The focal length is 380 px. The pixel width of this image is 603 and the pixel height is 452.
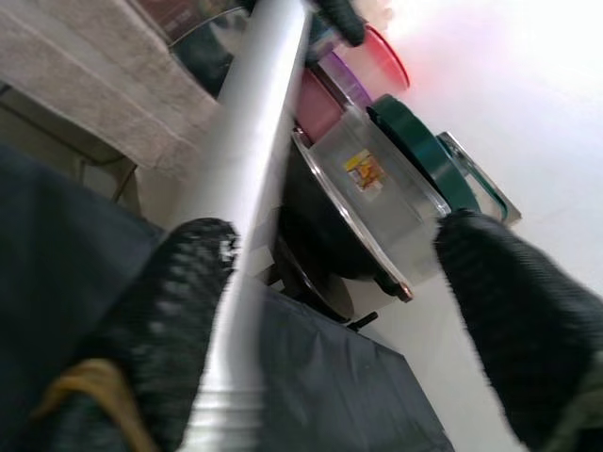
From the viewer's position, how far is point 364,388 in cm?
43.4

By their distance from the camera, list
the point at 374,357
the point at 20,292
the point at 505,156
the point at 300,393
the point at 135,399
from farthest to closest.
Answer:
the point at 505,156, the point at 374,357, the point at 300,393, the point at 20,292, the point at 135,399

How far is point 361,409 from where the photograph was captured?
1.270 ft

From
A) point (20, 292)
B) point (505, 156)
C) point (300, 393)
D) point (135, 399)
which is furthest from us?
point (505, 156)

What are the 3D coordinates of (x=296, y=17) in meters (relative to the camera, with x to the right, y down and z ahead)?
(-0.005, -0.115, 0.215)

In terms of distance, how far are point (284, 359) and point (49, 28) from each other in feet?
1.894

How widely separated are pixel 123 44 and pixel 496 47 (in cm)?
83.9

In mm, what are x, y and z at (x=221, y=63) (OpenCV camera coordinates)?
(-150, -284, 687)

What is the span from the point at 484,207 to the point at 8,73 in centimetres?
88.5

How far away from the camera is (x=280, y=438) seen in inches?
9.39

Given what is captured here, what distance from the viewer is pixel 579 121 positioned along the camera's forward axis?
80.7cm

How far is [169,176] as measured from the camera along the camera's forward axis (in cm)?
80.1

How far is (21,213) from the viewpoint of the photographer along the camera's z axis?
0.174 m

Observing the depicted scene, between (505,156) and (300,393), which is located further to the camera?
(505,156)

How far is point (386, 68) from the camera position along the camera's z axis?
0.968 meters

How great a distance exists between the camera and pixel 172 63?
25.45 inches

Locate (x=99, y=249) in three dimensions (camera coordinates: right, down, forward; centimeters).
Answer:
(-11.0, 1.5, 20.3)

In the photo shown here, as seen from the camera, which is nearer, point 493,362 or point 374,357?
point 493,362

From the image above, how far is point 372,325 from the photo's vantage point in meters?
0.832

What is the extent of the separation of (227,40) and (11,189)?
572 mm

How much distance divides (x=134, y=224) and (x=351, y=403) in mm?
270

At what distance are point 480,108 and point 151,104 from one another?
735 millimetres

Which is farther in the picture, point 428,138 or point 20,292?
point 428,138
